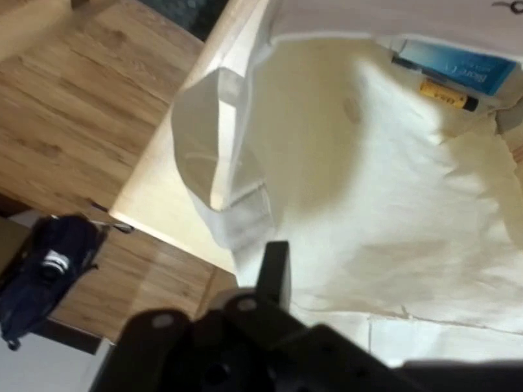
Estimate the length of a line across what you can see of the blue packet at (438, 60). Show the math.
True size ~ 12.6 cm
Edges: (395, 48), (505, 79)
Size in the image = sqrt((505 - 395)**2 + (79 - 48)**2) = 114 px
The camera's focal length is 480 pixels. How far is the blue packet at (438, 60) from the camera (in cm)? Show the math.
Depth = focal length * true size / size in the image = 480 * 12.6 / 114 = 53.1 cm
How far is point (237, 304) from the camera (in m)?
0.11
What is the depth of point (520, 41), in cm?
19.7
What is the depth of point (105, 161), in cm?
178.7
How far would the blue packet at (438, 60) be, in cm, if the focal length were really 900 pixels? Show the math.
Depth = focal length * true size / size in the image = 900 * 12.6 / 114 = 99.5 cm
